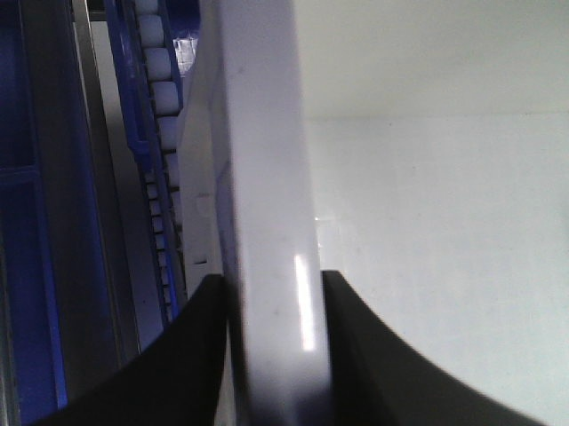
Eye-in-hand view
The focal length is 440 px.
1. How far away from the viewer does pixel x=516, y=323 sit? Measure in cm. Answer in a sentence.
Pixel x=516, y=323 lies at roughly 32.3 cm from the camera.
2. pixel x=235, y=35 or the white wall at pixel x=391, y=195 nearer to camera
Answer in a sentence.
When pixel x=235, y=35 and the white wall at pixel x=391, y=195 are compared by distance to the camera, the closer is pixel x=235, y=35.
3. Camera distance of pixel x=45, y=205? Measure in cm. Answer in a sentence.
The depth at pixel x=45, y=205 is 30.9 cm.
